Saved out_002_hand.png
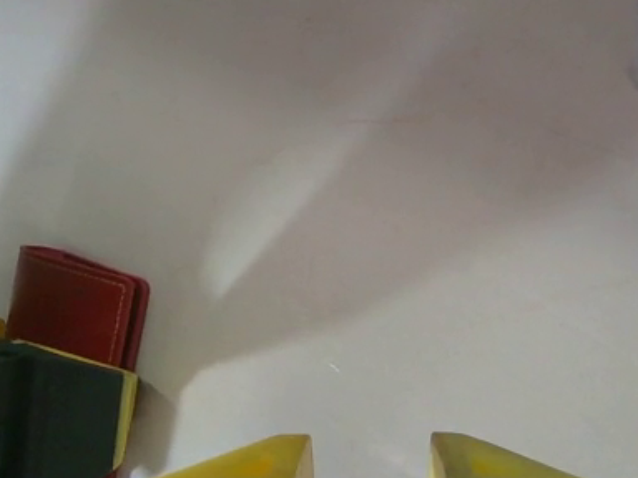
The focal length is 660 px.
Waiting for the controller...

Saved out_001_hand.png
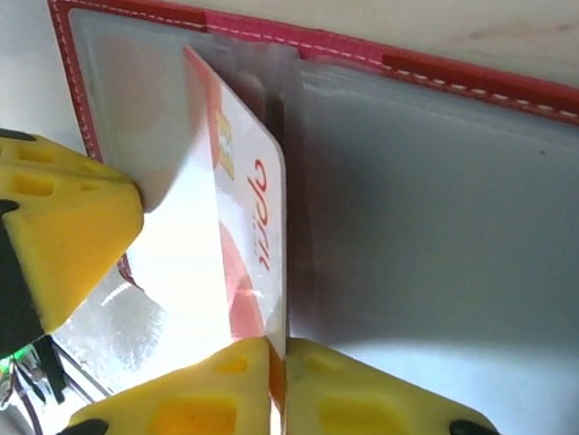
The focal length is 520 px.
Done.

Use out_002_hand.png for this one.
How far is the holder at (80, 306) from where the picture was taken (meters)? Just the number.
0.283
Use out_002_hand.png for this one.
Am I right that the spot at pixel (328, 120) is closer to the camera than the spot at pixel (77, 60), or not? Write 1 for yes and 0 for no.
1
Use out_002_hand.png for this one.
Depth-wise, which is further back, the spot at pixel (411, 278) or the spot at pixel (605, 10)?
spot at pixel (411, 278)
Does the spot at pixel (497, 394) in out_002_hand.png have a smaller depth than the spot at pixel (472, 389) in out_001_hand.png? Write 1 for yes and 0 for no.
0
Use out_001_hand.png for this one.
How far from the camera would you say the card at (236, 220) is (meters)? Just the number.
0.101
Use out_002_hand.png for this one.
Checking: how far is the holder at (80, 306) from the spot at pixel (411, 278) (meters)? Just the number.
0.147
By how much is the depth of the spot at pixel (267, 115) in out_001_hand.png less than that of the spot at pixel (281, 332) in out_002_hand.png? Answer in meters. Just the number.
0.144
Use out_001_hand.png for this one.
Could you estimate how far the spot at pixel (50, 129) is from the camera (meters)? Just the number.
0.186
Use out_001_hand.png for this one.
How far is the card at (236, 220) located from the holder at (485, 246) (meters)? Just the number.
0.045
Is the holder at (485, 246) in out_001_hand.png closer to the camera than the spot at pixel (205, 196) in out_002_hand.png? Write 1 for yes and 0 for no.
1
